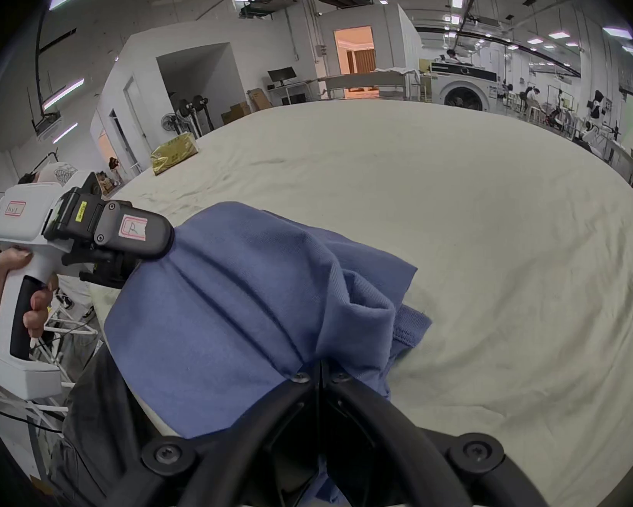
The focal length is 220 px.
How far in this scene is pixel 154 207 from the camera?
0.340m

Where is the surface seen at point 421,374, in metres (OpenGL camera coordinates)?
(0.054, -0.062, -0.092)

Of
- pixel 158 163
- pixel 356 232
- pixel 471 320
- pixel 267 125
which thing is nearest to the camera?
pixel 471 320

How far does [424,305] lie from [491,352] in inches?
1.99

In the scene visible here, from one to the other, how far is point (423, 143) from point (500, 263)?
26.7 centimetres

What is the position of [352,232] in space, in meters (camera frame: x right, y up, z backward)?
(0.030, 0.018, -0.178)

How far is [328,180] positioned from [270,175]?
3.82 inches

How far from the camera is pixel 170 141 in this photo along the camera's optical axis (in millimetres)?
531

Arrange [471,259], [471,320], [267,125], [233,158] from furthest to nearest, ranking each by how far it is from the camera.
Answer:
[267,125] > [233,158] > [471,259] > [471,320]

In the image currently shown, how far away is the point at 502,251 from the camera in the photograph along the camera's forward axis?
13.2 cm

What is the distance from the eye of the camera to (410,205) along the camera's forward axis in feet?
0.626

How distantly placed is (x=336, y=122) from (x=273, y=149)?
19.8 cm

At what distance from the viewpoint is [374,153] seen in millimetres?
293

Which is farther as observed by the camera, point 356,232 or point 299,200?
point 299,200

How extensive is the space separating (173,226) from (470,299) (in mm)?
335

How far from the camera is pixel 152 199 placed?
379 millimetres

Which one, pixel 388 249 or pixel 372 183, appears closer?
pixel 388 249

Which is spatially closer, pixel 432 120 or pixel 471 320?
pixel 471 320

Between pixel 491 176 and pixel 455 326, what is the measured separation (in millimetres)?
227

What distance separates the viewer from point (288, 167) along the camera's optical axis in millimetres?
307

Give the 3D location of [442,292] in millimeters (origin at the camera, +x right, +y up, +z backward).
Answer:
(80, -24, -122)

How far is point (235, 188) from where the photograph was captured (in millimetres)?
292

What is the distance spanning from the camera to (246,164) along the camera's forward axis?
0.362 meters
